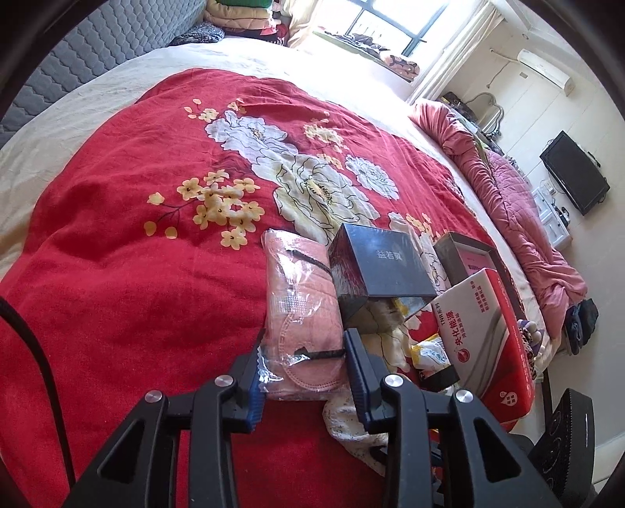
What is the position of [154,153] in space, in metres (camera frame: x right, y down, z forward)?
(-0.176, -0.135, 0.204)

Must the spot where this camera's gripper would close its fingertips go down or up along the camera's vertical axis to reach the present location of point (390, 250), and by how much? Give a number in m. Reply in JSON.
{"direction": "up", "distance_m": 0.054}

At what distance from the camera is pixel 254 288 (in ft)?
0.615

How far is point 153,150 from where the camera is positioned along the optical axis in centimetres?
20.5

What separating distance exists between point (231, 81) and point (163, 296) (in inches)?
18.66

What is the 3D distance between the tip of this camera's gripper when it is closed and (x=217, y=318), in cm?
7.3

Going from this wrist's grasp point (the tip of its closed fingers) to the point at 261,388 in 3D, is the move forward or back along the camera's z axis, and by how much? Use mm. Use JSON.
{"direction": "back", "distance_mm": 43}

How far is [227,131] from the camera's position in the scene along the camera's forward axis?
0.290 m

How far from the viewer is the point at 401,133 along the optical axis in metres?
0.676

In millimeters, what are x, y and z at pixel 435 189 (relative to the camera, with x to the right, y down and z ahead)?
(295, -198, 486)

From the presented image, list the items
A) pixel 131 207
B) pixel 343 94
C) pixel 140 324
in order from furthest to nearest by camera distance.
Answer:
pixel 343 94 > pixel 131 207 > pixel 140 324

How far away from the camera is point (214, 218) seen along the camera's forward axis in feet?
0.680

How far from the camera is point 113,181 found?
157mm

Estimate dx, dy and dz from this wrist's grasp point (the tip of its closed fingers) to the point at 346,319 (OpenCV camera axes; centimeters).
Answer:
(2.9, 0.1, 5.4)

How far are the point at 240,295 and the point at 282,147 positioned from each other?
25.6 centimetres

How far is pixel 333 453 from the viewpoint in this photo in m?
0.144

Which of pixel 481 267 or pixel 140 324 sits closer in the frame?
pixel 140 324

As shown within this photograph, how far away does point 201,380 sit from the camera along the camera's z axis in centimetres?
13.8

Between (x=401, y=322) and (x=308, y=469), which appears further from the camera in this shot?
(x=401, y=322)

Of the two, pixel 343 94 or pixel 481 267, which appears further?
pixel 343 94

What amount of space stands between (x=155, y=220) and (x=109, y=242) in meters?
0.048

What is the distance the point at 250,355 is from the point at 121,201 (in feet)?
0.611

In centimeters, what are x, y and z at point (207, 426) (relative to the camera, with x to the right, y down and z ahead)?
(-3.0, 4.4, 5.4)

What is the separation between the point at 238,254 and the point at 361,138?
43.7 centimetres

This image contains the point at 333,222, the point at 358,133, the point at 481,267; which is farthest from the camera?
the point at 358,133

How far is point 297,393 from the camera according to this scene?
92mm

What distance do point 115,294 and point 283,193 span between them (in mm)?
199
